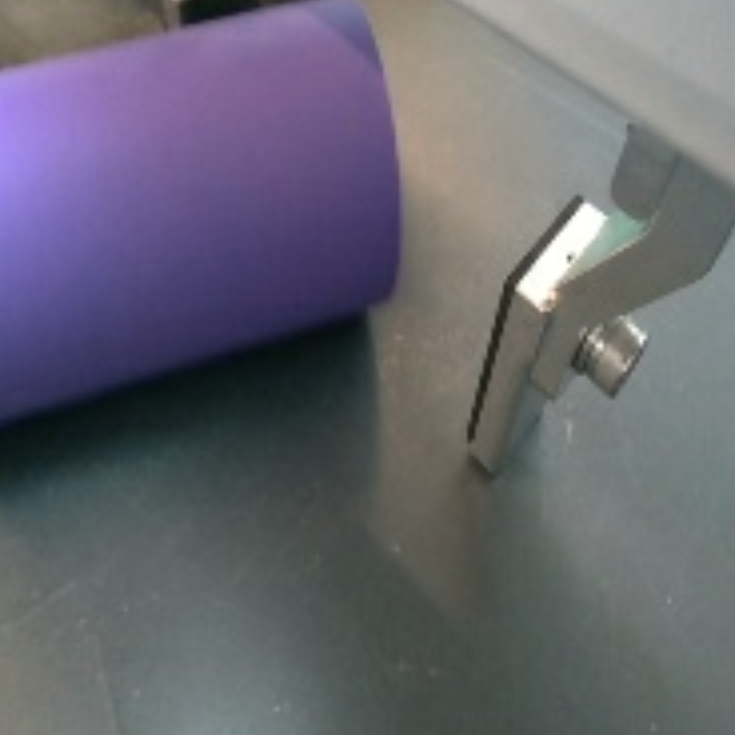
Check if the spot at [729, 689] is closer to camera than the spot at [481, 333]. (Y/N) Y
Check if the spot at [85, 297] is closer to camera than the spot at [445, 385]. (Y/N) Y
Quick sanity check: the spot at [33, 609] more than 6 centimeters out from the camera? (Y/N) Y
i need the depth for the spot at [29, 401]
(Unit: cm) 11.5 centimeters
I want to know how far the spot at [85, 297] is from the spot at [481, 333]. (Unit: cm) 8.7 centimeters
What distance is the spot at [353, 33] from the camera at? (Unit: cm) 12.4 centimeters
